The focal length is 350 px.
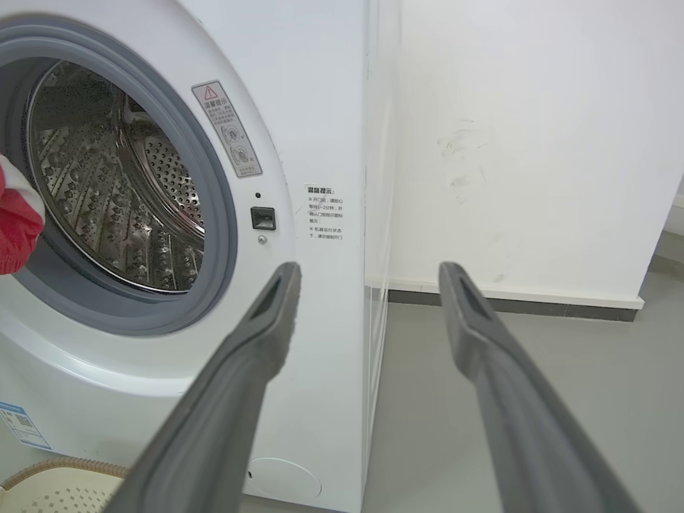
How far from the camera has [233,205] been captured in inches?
13.76

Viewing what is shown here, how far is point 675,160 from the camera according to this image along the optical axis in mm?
735

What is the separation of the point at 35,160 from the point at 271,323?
581 mm

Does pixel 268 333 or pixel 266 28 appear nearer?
pixel 268 333

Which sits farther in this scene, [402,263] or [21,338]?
[402,263]

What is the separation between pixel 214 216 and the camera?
35.2 centimetres

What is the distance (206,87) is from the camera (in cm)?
30.1

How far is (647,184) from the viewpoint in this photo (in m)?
0.769

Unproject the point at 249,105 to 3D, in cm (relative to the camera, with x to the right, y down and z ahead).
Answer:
(-7.8, -12.7, 29.9)

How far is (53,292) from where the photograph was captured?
1.512 ft

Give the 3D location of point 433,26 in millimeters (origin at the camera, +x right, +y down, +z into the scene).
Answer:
(196, -495, 736)

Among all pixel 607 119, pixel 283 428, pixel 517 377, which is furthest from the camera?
pixel 607 119

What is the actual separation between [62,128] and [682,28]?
1139 millimetres

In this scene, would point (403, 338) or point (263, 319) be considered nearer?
point (263, 319)

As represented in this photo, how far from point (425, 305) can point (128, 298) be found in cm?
77.3

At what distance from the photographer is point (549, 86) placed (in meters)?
0.734

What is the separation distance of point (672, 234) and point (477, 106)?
1120 millimetres

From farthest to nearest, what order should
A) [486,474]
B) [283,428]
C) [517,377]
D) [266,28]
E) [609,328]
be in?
1. [609,328]
2. [486,474]
3. [283,428]
4. [266,28]
5. [517,377]

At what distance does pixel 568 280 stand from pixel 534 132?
0.410m

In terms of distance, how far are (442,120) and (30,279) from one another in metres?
0.806

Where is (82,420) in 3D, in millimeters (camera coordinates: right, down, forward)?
(-394, 250, 548)

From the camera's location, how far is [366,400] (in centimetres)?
45.5

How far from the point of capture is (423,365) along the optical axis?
83.5cm
